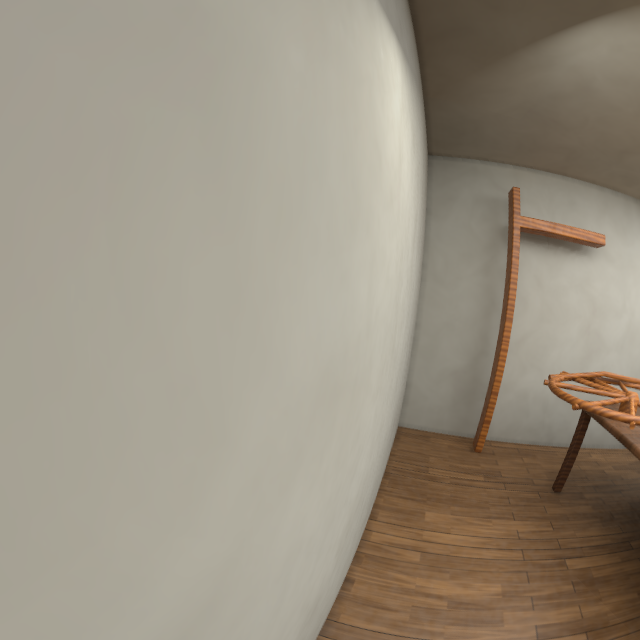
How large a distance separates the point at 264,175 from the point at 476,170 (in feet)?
9.563

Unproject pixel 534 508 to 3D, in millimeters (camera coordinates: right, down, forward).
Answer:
(1458, 1281, 1343)

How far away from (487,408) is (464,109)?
2328 millimetres

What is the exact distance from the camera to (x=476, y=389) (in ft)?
7.954

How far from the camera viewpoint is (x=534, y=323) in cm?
218.7

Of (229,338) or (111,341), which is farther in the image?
(229,338)

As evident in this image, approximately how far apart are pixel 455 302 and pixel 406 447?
1341 millimetres

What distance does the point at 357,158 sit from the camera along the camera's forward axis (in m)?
0.247

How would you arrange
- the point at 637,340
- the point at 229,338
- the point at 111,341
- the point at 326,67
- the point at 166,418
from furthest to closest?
the point at 637,340
the point at 326,67
the point at 229,338
the point at 166,418
the point at 111,341

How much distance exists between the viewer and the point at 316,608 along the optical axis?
0.456 m

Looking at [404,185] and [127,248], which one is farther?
[404,185]

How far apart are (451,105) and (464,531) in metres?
2.721

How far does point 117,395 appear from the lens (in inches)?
2.63

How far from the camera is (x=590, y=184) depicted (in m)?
1.804

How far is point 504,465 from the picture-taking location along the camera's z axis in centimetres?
193.1

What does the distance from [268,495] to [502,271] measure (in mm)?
2731

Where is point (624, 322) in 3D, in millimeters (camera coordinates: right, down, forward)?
(2980, 24, 1791)

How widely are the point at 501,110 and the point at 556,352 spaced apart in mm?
2103

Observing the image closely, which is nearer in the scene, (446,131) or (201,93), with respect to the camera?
(201,93)

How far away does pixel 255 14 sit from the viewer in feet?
0.259

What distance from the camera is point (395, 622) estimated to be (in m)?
0.727

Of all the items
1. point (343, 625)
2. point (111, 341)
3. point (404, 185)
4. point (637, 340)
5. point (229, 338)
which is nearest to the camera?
point (111, 341)

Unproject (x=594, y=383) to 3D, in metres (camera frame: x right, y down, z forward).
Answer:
(1.870, 0.433, 1.365)
